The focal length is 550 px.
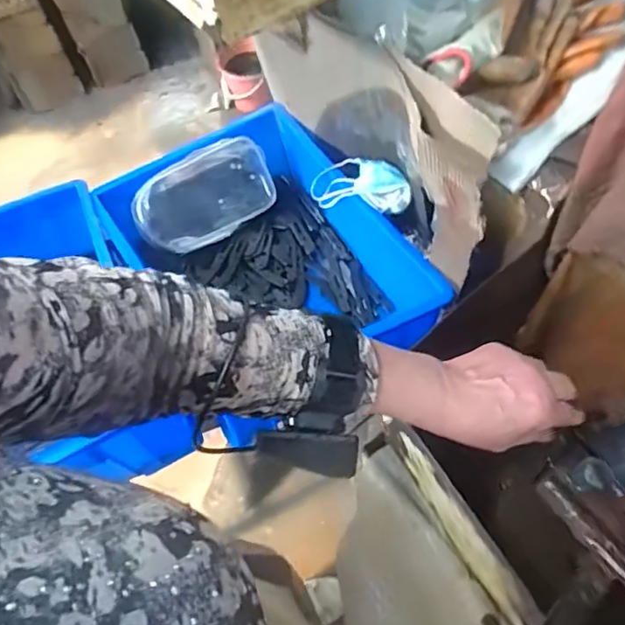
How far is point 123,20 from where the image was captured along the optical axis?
2.002 metres

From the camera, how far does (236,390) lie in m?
0.338

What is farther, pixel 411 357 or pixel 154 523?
pixel 411 357

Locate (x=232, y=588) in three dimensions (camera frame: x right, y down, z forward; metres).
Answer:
(-0.031, 0.106, 0.210)

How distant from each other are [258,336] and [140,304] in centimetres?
7.3

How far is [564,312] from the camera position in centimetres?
56.4

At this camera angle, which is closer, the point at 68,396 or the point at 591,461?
the point at 68,396

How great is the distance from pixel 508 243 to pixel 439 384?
0.911 ft

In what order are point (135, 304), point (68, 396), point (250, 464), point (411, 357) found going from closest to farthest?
point (68, 396), point (135, 304), point (411, 357), point (250, 464)

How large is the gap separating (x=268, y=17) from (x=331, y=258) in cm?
39.7

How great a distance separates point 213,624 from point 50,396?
0.120 metres

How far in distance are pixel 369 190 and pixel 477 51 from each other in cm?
20.5

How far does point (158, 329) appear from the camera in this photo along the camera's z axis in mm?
304

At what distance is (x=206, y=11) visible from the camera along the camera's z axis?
454 mm

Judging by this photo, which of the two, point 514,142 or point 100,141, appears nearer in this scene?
point 514,142

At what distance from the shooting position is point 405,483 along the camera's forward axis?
54.1 centimetres

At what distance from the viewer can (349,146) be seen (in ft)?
2.414

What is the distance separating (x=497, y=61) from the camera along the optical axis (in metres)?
0.541

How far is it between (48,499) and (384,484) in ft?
1.314

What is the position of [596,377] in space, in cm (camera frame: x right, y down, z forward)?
(29.4, 6.7, 55.5)

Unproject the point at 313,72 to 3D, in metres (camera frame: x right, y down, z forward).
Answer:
(0.003, -0.289, 0.686)

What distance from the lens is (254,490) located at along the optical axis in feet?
4.596

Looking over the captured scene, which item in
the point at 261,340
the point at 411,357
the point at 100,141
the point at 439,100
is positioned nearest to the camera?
the point at 261,340
